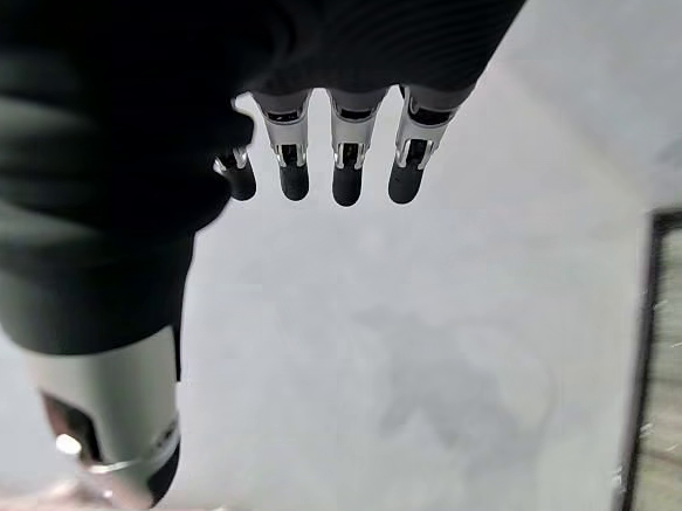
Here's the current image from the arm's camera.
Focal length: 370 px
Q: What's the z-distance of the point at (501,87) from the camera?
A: 0.481 m
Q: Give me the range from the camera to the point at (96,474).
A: 0.072 m
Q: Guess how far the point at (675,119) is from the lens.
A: 0.498 m
